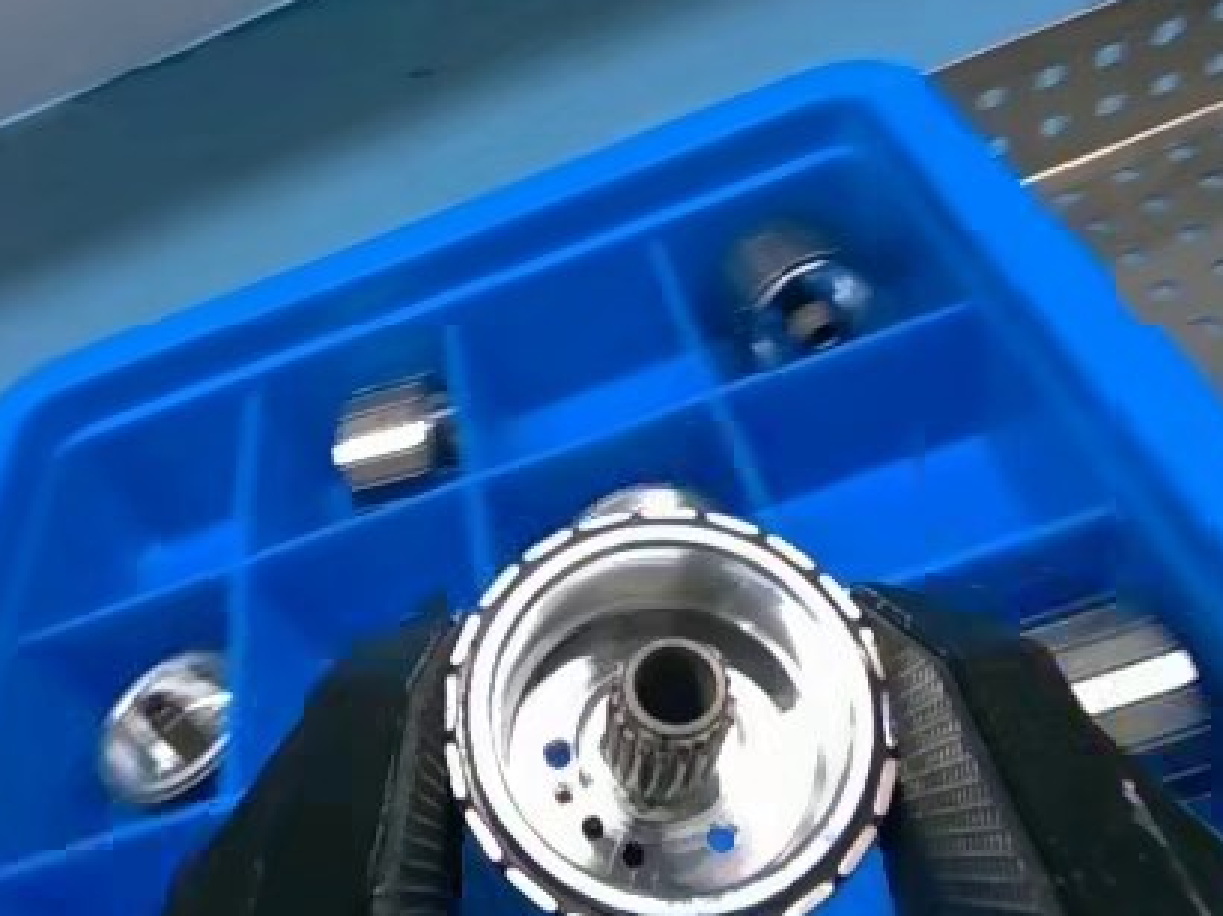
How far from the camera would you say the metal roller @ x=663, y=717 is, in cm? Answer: About 9.2 cm
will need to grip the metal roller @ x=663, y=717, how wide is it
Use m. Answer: About 0.035 m
